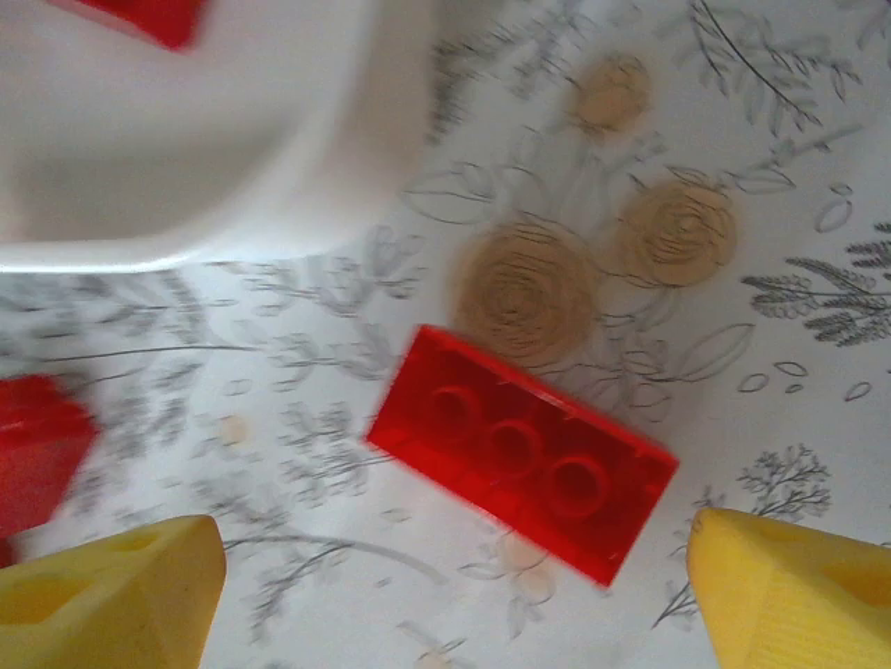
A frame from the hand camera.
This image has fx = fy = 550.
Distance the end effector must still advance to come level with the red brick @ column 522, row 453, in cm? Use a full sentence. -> Measured along the approach axis, the fingertips are short of the red brick @ column 522, row 453 by 2.9 centimeters.
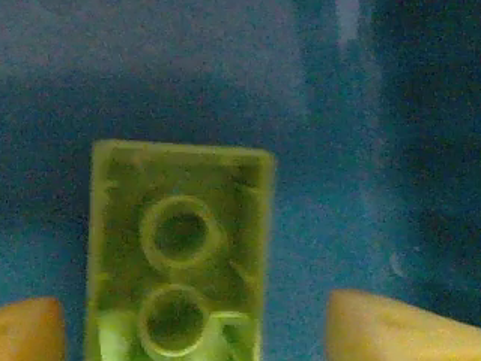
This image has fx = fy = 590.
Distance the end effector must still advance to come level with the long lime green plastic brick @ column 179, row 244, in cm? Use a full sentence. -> Measured along the approach axis, the fingertips are short of the long lime green plastic brick @ column 179, row 244 by 1.6 centimeters.
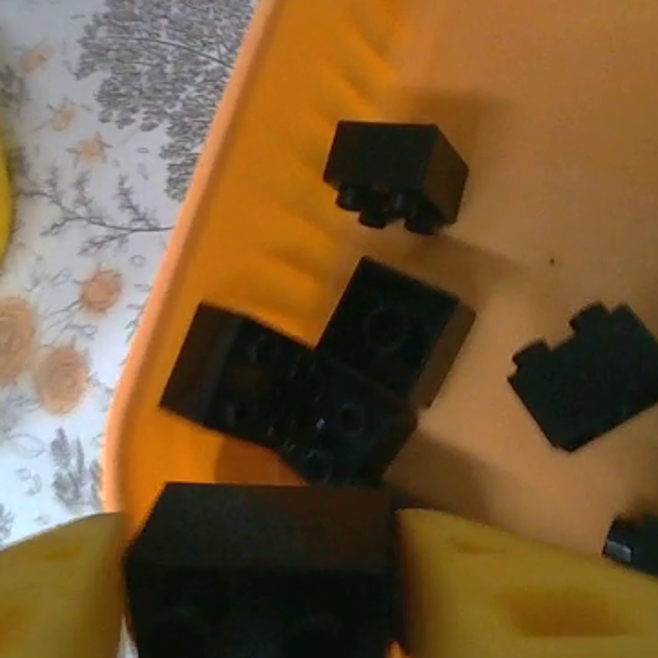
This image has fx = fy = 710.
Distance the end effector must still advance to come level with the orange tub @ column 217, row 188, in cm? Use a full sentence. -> Measured along the approach axis, the fingertips are short of the orange tub @ column 217, row 188 by 11.5 centimeters.
